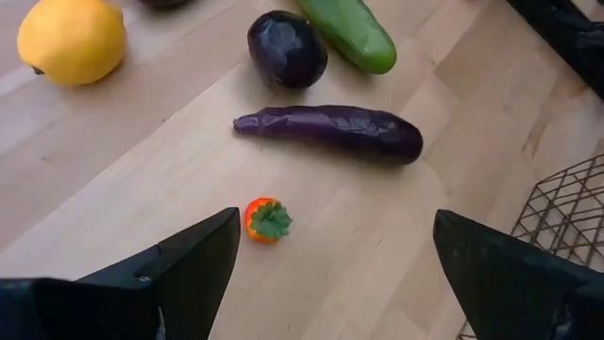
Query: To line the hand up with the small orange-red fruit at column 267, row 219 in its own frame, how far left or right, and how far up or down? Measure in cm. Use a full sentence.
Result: The alignment correction needed for the small orange-red fruit at column 267, row 219 in the gripper's frame is 3.7 centimeters left and 5.0 centimeters down.
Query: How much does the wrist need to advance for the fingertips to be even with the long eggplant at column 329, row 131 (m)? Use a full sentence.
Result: For the fingertips to be even with the long eggplant at column 329, row 131, the arm must advance 0.149 meters.
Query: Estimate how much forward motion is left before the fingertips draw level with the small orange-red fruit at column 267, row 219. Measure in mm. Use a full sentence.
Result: Counting only the direction the gripper points, the small orange-red fruit at column 267, row 219 is ahead of the jaw tips by 97 millimeters.
